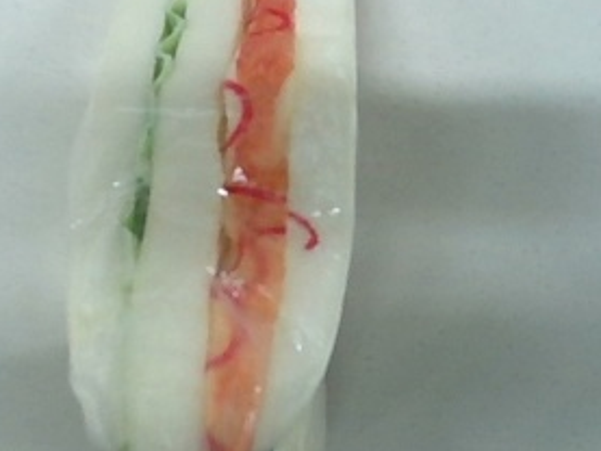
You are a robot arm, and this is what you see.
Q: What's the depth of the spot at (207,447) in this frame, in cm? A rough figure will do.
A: Seen from the camera, the spot at (207,447) lies at a depth of 12 cm.
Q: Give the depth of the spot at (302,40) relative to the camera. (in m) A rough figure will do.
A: Along the camera's viewing axis, the spot at (302,40) is 0.16 m out.
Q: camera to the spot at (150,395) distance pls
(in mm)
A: In this image, the depth of the spot at (150,395) is roughly 123 mm.
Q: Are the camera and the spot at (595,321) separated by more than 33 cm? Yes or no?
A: no
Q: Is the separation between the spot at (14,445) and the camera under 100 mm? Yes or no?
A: no
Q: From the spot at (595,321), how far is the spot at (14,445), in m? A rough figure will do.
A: The direct distance between the spot at (595,321) and the spot at (14,445) works out to 0.16 m.
